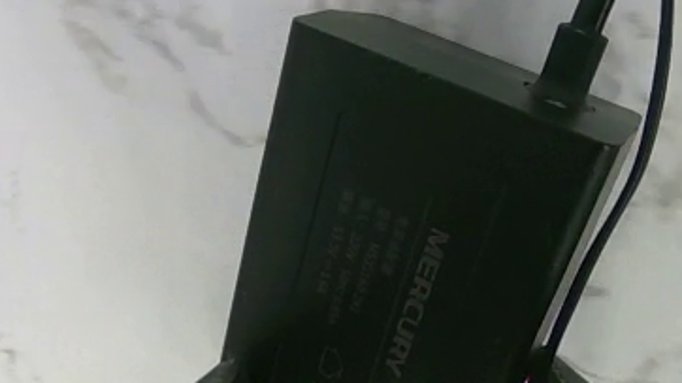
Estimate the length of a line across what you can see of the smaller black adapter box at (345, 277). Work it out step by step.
Real span ≈ 5.4 cm
Edge pixels: (247, 233), (525, 358)
Span in pixels = sqrt((525 - 247)^2 + (358 - 233)^2) = 305 px
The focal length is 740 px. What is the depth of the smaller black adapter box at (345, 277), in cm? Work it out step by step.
Distance from the camera = focal length * real span / span in pixels = 740 * 5.4 / 305 = 13.1 cm
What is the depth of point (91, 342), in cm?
20.9
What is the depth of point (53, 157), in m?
0.187
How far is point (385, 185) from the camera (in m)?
0.121
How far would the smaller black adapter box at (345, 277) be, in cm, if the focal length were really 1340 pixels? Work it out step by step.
Distance from the camera = focal length * real span / span in pixels = 1340 * 5.4 / 305 = 23.7 cm
